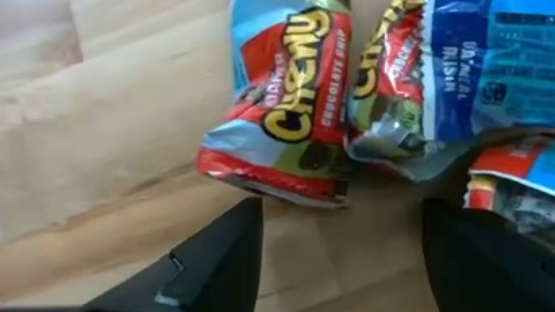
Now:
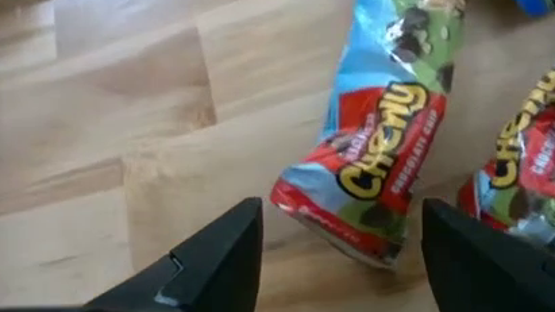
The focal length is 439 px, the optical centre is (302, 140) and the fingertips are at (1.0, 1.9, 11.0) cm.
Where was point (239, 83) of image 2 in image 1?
[109, 15]
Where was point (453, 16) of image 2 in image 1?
out of view
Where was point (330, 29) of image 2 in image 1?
out of view
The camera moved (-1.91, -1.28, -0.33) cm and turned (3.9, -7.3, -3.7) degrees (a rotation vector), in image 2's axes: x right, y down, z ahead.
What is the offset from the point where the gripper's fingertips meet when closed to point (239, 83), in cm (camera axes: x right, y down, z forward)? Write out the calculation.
In image 1: (109, 15)
Lens distortion: small
Without the rotation = (109, 15) rotated by (-3.9, 7.3, 3.7) degrees = (182, 42)
Parallax in x = 182 − 239 = -57 px
Pixels from centre = 182 − 302 = -120 px
Depth = (focal length × move right − pixels from centre × move ahead) ÷ parallax = (439 × (-1.91) − (-120) × (-0.33)) ÷ (-57) = (-838.49 − 39.6) ÷ (-57) = -878.09 ÷ (-57) = 15.4 cm
Right of the camera = (x − centre x) × depth ÷ focal length = (239 − 302) × 15.4 ÷ 439 = -2.2 cm
Down from the camera = (y − centre y) × depth ÷ focal length = (83 − 140) × 15.4 ÷ 439 = -2.0 cm
From the fingertips = (right, down, depth) − fingertips = (-2.2, -2.0, 15.4) − (1.0, 1.9, 11.0) = (-3.2, -3.9, 4.4) cm
Would closing now pinch that exact spot? no
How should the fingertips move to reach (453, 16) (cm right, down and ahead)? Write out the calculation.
In image 1: out of view, so can't triangulate
Depth by eye ≈ 11.3 cm
Right of the camera = (x − centre x) × depth ÷ focal length = (453 − 302) × 11.3 ÷ 439 = 3.9 cm
Down from the camera = (y − centre y) × depth ÷ focal length = (16 − 140) × 11.3 ÷ 439 = -3.2 cm
From the fingertips = (right, down, depth) − fingertips = (3.9, -3.2, 11.3) − (1.0, 1.9, 11.0) = (2.9, -5.1, 0.3) cm
Would closing now pinch that exact spot? no
